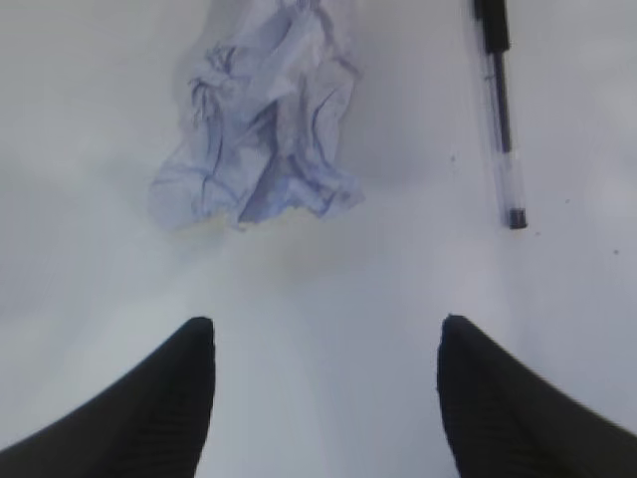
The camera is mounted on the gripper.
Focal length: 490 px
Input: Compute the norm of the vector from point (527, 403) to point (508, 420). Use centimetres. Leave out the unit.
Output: 0.4
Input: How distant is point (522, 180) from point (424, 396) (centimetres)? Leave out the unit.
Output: 11.8
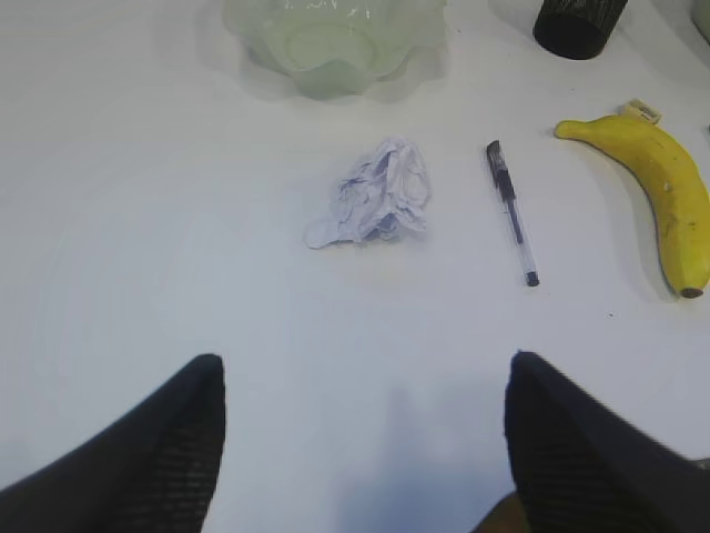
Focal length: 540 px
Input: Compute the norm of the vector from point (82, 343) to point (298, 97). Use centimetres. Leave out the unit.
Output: 28.5
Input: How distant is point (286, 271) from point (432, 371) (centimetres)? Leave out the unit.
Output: 12.5
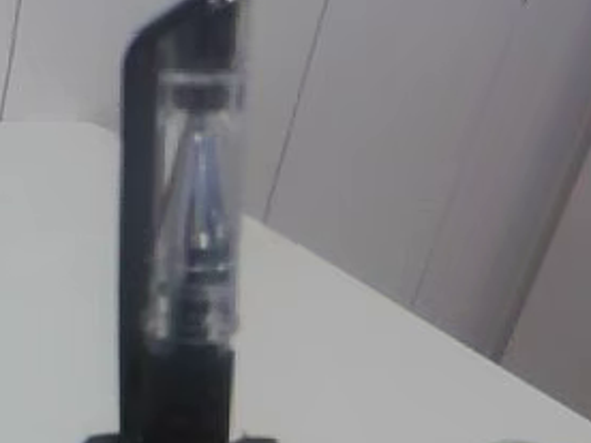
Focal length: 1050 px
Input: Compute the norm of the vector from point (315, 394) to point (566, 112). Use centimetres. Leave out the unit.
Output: 119.4
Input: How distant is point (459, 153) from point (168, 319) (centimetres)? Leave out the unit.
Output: 148.2
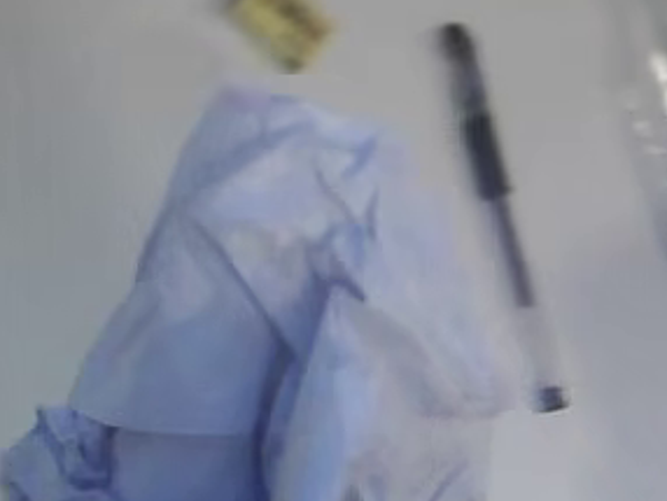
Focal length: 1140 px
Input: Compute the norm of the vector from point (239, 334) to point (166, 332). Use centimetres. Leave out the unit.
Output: 0.9
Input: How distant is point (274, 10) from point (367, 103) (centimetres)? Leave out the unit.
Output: 5.0
